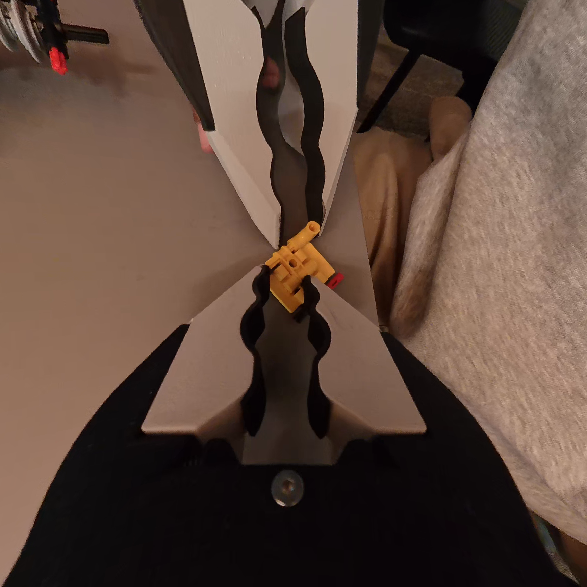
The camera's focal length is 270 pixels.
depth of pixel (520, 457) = 145 millimetres
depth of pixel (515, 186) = 156 millimetres
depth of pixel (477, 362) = 143 millimetres
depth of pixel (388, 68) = 1383 millimetres
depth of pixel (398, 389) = 73 millimetres
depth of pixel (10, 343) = 111 millimetres
